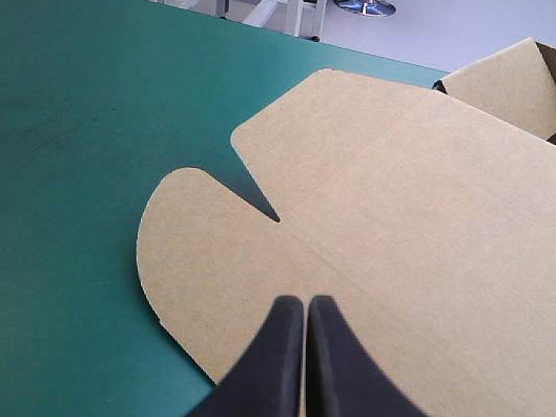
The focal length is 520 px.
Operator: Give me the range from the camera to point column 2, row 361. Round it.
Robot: Depth: 12 inches.
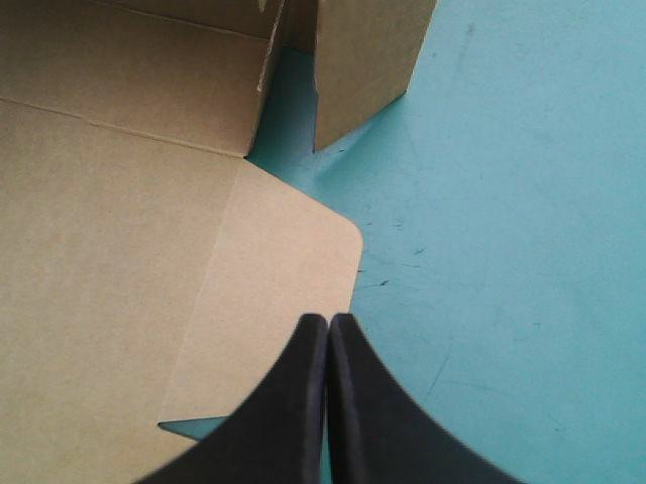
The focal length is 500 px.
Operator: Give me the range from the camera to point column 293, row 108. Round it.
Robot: Depth: 15 inches.
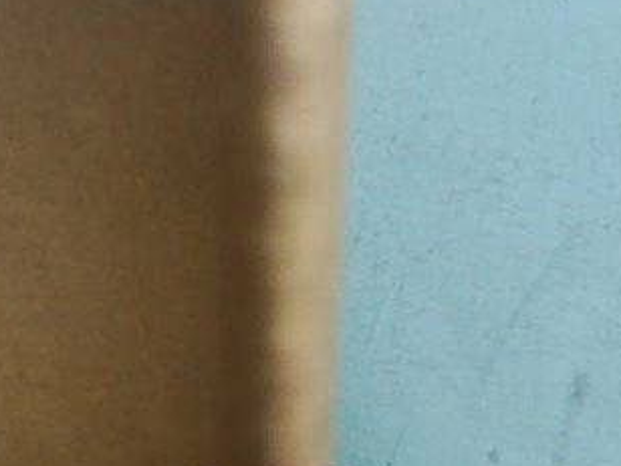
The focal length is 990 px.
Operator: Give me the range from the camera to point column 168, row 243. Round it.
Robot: Depth: 7 inches.
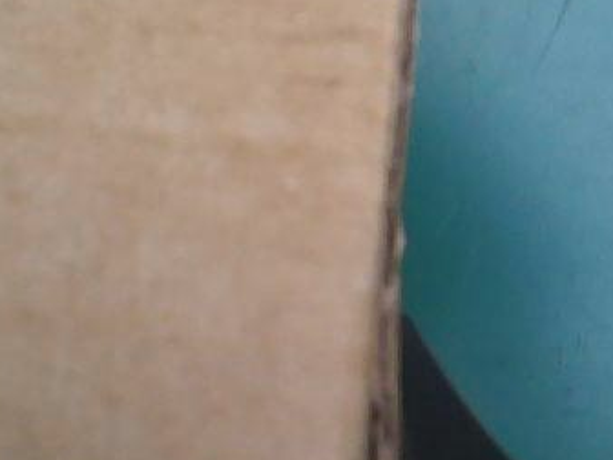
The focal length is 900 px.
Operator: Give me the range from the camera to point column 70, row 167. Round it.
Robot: Depth: 3 inches.
